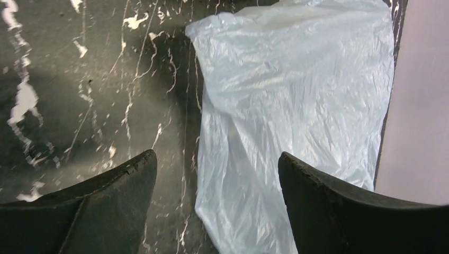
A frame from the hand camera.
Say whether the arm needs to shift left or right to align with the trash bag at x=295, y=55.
right
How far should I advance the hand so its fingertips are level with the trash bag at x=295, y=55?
10.6 cm
